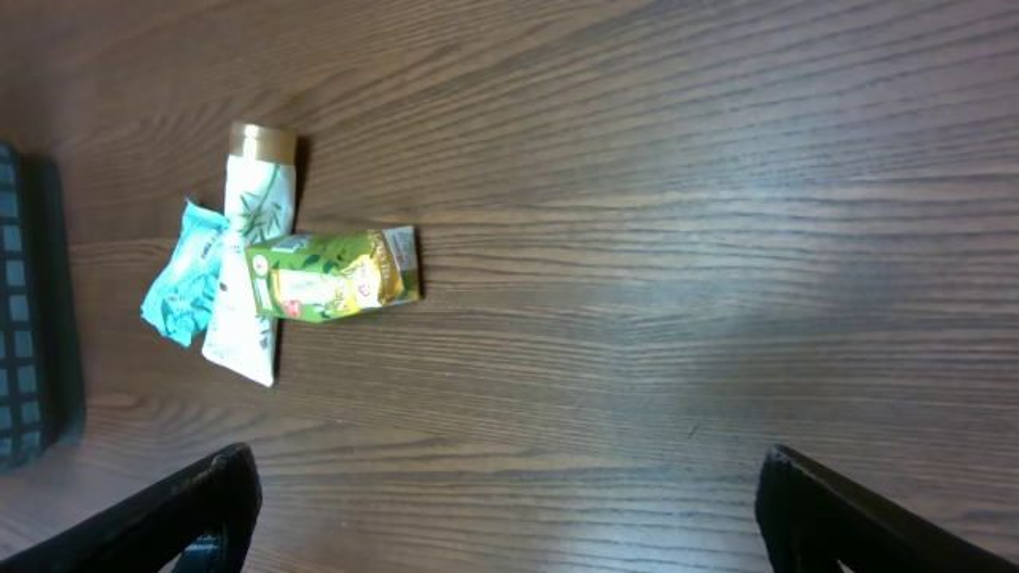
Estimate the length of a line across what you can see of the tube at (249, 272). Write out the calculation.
Real size ≈ 20.7 cm
Edges: (237, 371), (267, 127)
Size in the image = sqrt((267 - 237)^2 + (371 - 127)^2) = 246 px
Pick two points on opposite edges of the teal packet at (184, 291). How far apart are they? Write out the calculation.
Real size ≈ 11.9 cm
Edges: (164, 337), (220, 214)
Size in the image = sqrt((220 - 164)^2 + (337 - 214)^2) = 135 px
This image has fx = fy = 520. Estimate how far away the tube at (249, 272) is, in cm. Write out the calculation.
Depth = focal length * real size / size in the image = 520 * 20.7 / 246 = 43.8 cm
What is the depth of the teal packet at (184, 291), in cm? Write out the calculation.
Depth = focal length * real size / size in the image = 520 * 11.9 / 135 = 45.8 cm
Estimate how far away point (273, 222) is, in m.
0.418
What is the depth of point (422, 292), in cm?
38.1
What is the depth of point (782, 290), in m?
0.282
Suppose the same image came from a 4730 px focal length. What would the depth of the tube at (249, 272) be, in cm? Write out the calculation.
Depth = focal length * real size / size in the image = 4730 * 20.7 / 246 = 398.0 cm
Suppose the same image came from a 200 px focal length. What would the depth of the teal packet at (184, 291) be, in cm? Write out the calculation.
Depth = focal length * real size / size in the image = 200 * 11.9 / 135 = 17.6 cm
